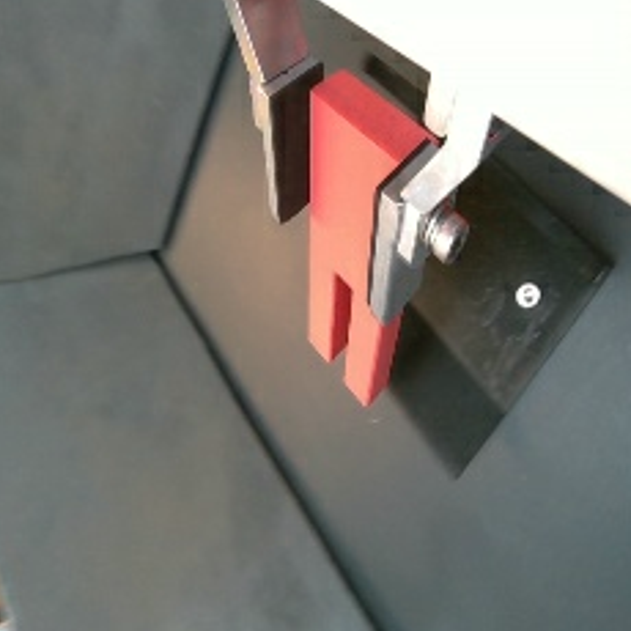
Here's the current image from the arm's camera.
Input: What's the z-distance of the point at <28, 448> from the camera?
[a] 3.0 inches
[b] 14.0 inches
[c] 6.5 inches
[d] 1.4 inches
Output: b
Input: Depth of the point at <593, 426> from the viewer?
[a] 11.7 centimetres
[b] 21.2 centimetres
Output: b
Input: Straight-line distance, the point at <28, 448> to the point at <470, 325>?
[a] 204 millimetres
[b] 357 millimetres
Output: b
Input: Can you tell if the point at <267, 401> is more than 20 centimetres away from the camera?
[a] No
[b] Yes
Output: b
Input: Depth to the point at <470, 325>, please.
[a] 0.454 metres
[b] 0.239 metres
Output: b
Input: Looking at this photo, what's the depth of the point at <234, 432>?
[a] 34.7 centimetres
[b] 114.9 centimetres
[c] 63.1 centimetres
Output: a
